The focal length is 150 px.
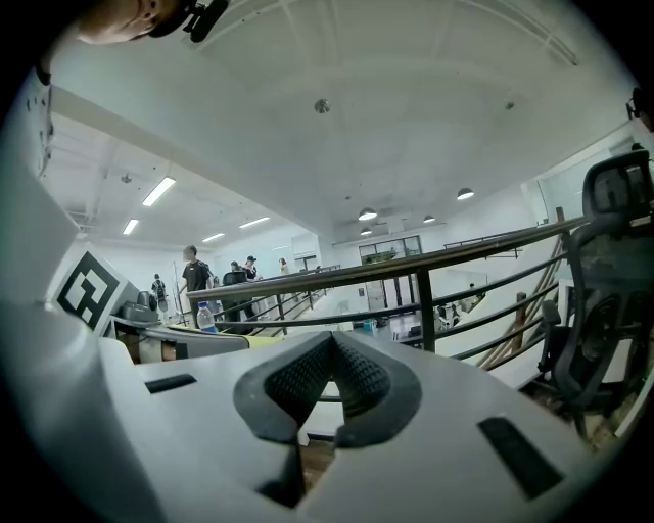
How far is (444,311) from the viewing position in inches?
185.02

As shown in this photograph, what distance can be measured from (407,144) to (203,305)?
4.222 meters

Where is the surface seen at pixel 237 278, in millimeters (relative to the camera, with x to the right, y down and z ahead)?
(-1186, 287, 1773)

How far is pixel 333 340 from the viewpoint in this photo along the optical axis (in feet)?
0.320

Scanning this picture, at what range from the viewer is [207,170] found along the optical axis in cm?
134.7

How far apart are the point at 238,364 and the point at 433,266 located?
763 millimetres

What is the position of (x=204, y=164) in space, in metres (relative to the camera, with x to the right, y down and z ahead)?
(-1.389, -1.006, 1.267)

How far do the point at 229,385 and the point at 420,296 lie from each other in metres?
0.760

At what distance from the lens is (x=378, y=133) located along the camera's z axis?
256.0 cm

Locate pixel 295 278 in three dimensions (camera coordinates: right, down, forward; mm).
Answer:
(-173, 112, 749)

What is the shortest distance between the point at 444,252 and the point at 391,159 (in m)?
3.725

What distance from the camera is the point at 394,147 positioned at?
2923 mm

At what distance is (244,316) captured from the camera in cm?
182.5

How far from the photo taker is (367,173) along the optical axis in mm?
3724

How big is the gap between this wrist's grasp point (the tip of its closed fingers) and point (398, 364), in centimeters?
6.1

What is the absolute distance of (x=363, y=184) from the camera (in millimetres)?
4140

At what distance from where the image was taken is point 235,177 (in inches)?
67.00

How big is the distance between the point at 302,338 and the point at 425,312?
2.417 ft
